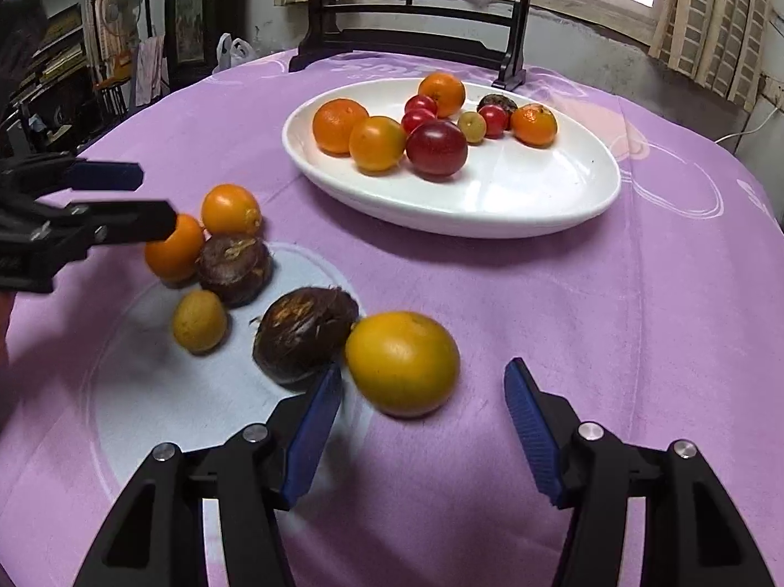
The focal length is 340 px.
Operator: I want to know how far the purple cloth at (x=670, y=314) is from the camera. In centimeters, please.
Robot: ~15.9 cm
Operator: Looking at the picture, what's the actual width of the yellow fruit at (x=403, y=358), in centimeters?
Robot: ~3.6 cm
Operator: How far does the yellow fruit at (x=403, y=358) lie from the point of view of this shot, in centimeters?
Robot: ~10.6 cm
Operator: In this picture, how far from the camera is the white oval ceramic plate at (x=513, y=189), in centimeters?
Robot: ~22.3 cm
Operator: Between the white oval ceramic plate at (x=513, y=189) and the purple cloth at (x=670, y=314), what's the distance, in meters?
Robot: ~0.132 m
